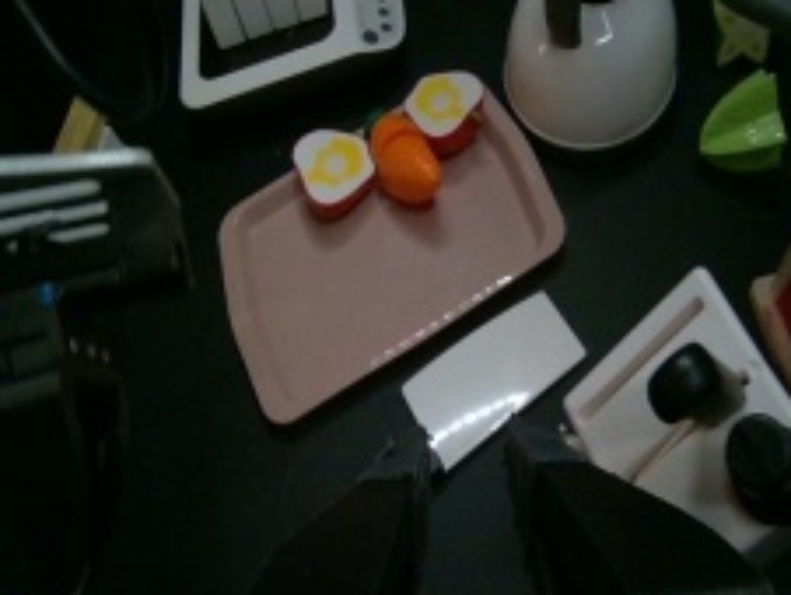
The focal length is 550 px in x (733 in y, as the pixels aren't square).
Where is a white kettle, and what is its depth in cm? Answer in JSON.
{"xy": [596, 36], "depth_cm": 35.1}
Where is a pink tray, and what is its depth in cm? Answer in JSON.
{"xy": [348, 288], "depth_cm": 37.4}
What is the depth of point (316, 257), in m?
0.388
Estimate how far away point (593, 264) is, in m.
0.362
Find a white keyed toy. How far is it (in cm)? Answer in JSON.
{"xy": [292, 8], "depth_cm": 45.8}
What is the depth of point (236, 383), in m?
0.361
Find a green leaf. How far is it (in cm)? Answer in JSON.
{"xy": [743, 120], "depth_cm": 35.5}
